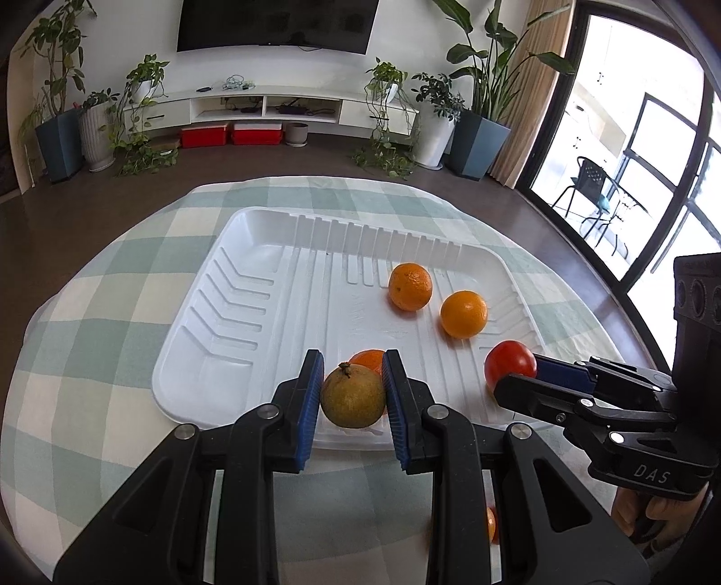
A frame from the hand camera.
I want to know how far the spot at (407, 354) is from the camera. (in m) Leave out the unit.
=> 0.20
The spot at (339, 55) is how far from the camera (m)? Leave out the unit.
=> 1.45
Is the spot at (170, 325) or is the spot at (294, 162) the farther one from the camera?
=> spot at (294, 162)
